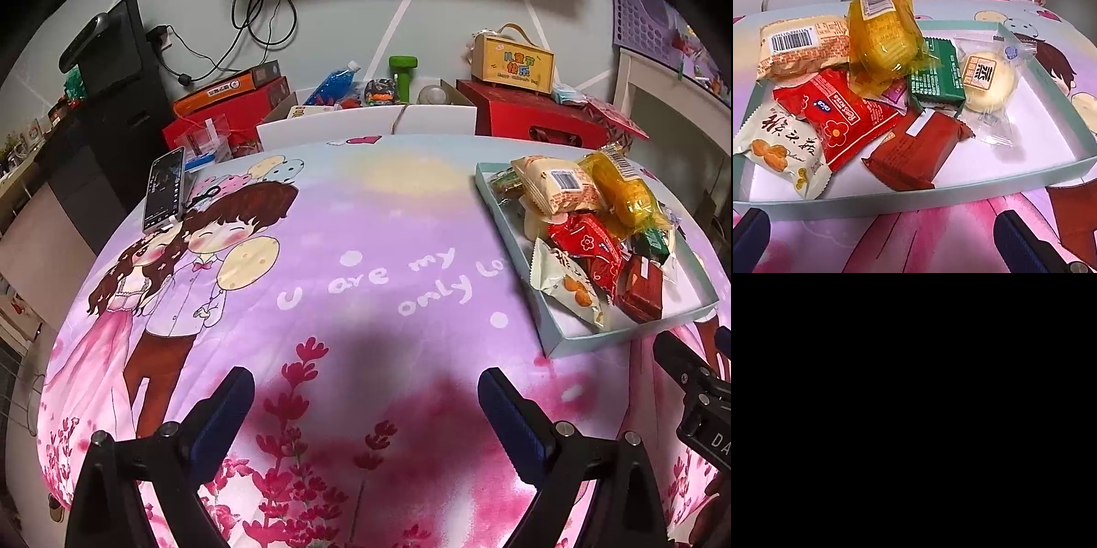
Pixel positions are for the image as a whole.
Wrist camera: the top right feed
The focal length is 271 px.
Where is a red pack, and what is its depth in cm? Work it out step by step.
Location: (839, 115)
Opposite edges: (813, 76), (867, 144)
Size in the image = sqrt((867 - 813)**2 + (144 - 76)**2) = 87 px
Real size ~ 6.6 cm
Depth = focal length * real size / size in the image = 271 * 6.6 / 87 = 20.6 cm
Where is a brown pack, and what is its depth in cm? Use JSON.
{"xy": [914, 149], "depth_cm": 18.5}
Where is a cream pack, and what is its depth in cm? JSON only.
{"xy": [778, 149], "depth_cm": 18.3}
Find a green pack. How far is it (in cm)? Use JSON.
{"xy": [936, 78], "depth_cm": 19.4}
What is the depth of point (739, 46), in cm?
34.6
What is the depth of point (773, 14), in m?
0.42
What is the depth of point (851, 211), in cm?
17.4
